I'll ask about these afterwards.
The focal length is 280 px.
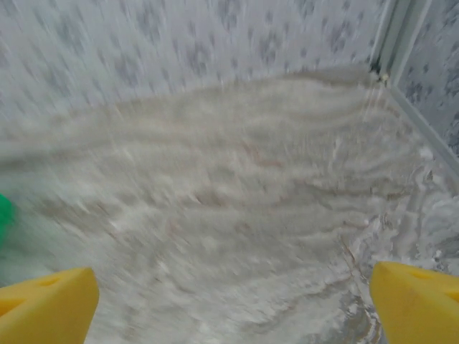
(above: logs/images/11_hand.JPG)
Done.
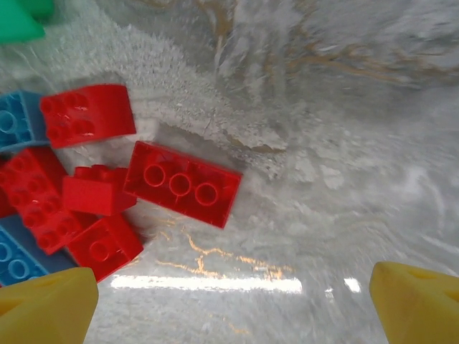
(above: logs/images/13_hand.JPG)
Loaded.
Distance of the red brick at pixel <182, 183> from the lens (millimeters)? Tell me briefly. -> Somewhere near 164 mm.
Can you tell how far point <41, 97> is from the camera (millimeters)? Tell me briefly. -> Maybe 178 mm.
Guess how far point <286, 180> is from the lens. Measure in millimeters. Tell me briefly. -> About 173 mm.
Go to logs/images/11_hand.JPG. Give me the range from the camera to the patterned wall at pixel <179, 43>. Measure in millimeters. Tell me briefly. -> Close to 426 mm.
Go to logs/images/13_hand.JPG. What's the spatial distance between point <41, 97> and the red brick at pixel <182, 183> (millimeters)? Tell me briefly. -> It comes to 110 mm.
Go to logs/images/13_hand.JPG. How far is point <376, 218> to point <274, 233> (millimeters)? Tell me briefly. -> Roughly 62 mm.
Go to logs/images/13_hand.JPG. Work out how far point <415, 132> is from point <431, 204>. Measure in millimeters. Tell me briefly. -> Approximately 44 mm.
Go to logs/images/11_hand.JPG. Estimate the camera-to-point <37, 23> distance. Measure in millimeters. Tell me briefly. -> Roughly 384 mm from the viewpoint.
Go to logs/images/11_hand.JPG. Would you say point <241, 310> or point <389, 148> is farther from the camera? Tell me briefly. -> Point <389, 148> is further.
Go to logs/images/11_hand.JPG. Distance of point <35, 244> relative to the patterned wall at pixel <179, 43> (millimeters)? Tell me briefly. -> About 332 mm apart.
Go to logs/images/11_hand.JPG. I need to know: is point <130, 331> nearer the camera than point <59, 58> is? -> yep
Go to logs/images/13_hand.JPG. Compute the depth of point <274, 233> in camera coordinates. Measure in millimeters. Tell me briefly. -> Somewhere near 178 mm.
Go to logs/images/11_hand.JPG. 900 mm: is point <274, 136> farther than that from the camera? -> nope
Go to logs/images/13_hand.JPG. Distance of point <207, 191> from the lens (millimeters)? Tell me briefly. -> Roughly 162 mm from the viewpoint.
